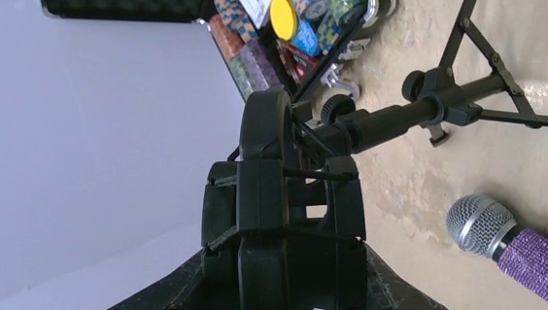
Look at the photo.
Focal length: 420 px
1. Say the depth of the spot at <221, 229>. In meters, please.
approx. 0.124 m
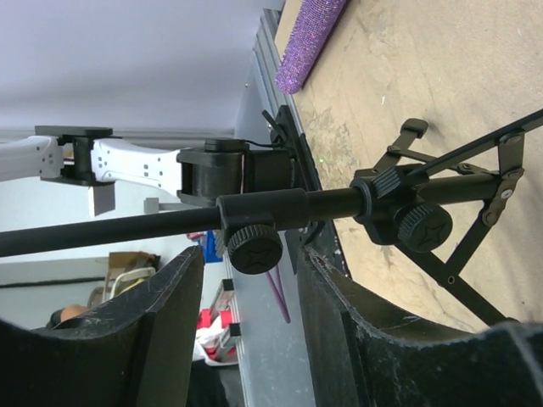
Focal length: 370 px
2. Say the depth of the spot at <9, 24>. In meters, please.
approx. 0.530 m
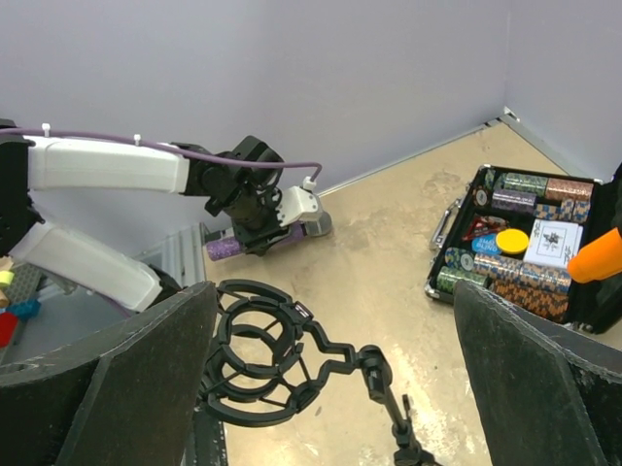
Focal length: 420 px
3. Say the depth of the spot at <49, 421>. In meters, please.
approx. 0.068 m
